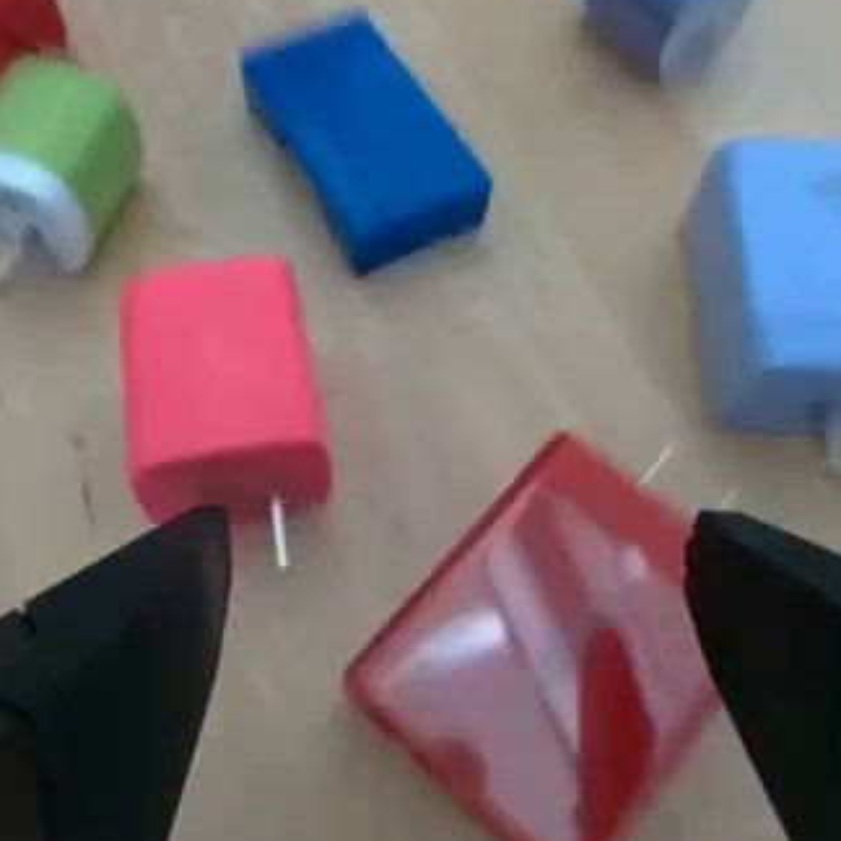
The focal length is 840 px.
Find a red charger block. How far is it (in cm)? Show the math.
Location: (538, 645)
Edges: (449, 550), (683, 759)
Size in pixels = sqrt((683 - 449)^2 + (759 - 550)^2) = 314 px
Actual size ≈ 4.4 cm
Depth = focal length * actual size / size in pixels = 840 * 4.4 / 314 = 11.8 cm
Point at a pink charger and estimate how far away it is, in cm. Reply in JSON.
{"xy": [219, 390], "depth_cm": 13.6}
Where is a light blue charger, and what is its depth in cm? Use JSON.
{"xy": [829, 284], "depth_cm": 15.3}
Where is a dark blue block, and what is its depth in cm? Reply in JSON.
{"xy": [367, 136], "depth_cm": 18.4}
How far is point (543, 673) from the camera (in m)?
0.122
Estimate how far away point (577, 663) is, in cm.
12.2
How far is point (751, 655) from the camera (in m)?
0.089
